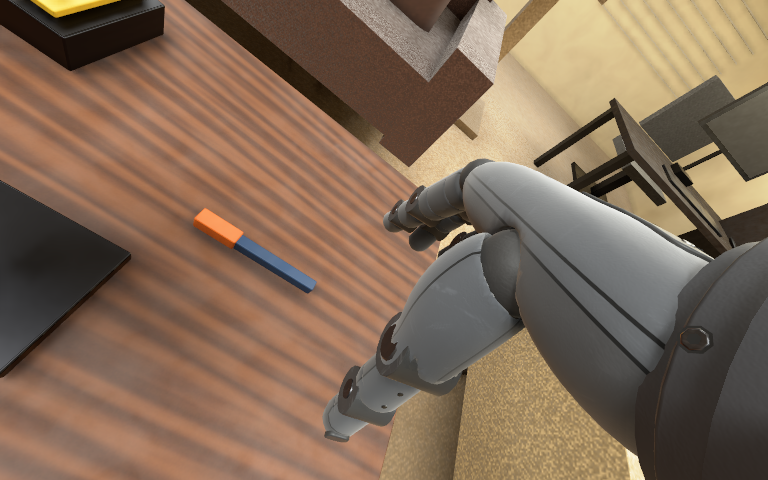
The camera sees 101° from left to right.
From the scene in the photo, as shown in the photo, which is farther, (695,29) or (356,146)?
(695,29)

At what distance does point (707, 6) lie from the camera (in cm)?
347.5

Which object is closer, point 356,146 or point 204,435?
point 204,435

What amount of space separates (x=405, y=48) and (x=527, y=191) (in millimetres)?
1319

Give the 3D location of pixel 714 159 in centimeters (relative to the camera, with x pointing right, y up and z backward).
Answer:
(395.4, 96.3, -381.0)

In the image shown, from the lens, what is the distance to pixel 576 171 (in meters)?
3.564

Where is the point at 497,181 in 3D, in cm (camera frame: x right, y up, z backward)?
(3.7, 1.9, -10.4)

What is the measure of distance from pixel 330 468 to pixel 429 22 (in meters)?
1.570

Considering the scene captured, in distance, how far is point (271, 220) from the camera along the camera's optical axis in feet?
1.245

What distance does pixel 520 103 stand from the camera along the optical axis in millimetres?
3637

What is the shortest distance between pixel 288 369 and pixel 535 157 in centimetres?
339.4

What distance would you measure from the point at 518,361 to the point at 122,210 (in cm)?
107.9

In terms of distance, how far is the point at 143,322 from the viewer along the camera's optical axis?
27.1 cm

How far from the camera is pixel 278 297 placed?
0.344 meters

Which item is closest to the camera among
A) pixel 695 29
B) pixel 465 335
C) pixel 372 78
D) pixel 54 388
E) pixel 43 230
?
pixel 465 335

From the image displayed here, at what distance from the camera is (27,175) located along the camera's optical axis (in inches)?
10.66

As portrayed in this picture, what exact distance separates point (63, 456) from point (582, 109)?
18.612 feet

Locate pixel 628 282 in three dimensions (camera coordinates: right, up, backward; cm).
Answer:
(4.3, -0.7, -5.6)

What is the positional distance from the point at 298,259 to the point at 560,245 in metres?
0.339

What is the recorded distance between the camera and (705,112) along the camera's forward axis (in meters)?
2.925

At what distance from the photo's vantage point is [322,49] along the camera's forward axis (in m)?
1.216

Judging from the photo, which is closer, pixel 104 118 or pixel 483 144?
pixel 104 118

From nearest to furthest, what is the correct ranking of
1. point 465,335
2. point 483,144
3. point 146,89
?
1. point 465,335
2. point 146,89
3. point 483,144
